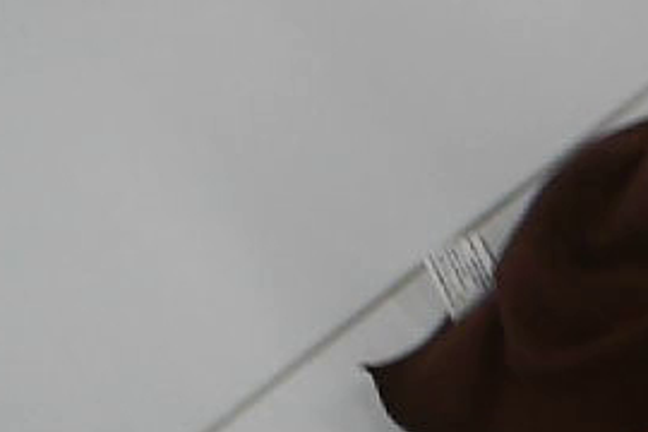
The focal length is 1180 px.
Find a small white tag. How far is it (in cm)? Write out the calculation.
Pixel: (459, 272)
Endpoints: (437, 291), (492, 253)
Size in pixels = √((492 - 437)² + (291 - 253)²) = 67 px
True size ≈ 2.9 cm
Distance from the camera = focal length · true size / size in pixels = 1180 · 2.9 / 67 = 51.1 cm
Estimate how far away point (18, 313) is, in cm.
54.2
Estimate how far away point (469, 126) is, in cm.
52.5
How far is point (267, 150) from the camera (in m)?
0.542
